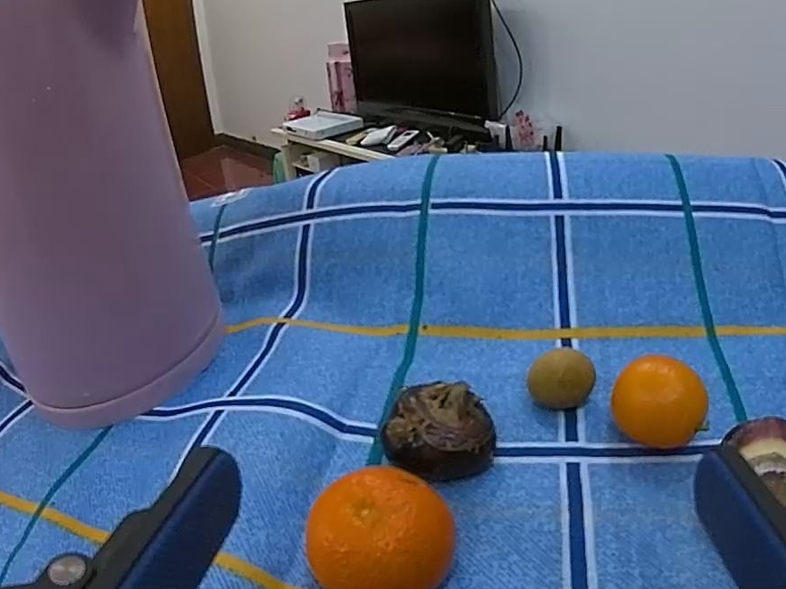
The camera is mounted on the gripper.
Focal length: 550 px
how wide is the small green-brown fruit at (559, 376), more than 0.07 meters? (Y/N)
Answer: N.
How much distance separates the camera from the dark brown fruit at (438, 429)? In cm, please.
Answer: 19.8
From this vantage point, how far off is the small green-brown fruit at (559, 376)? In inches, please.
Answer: 9.1
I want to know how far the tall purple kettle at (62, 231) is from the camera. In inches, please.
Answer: 7.7
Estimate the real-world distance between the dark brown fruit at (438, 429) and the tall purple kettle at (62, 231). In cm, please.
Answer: 19.0
